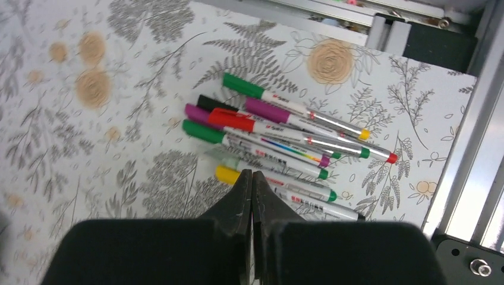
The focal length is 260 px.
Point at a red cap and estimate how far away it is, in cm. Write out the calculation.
Location: (223, 117)
Endpoints: (210, 114), (254, 124)
Size in pixels = √((254 - 210)² + (124 - 114)²) = 45 px
True size ≈ 4.0 cm
Depth = focal length · true size / size in pixels = 260 · 4.0 / 45 = 23.1 cm
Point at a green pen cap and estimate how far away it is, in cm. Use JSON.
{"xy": [364, 152], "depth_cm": 21.7}
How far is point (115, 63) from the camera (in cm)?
25.9
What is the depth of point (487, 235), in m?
0.220
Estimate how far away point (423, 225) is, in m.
0.228
